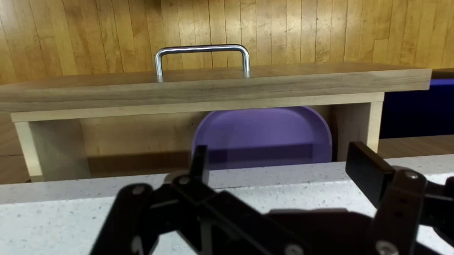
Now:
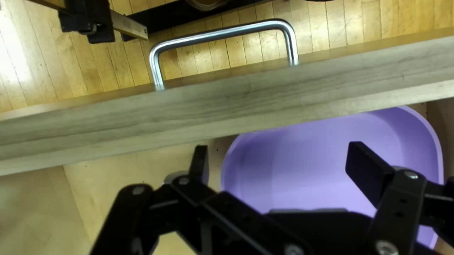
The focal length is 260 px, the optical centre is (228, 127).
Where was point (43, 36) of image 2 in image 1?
out of view
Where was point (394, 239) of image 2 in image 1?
on the gripper
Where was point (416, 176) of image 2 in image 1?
on the gripper
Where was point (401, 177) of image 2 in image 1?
on the gripper
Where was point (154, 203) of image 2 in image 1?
on the gripper
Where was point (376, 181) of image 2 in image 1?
on the gripper
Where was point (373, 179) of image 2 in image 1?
on the gripper
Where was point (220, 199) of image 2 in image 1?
on the gripper
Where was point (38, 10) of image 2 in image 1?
out of view
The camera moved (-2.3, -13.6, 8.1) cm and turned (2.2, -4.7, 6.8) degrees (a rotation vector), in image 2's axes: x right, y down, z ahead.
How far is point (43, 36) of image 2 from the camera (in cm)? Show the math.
Same point in image 1: out of view, so can't triangulate
Estimated depth ~ 94.7 cm
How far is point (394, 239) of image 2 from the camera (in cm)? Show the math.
Same point in image 1: it moves with the camera, so can't triangulate
Estimated depth ~ 7.3 cm
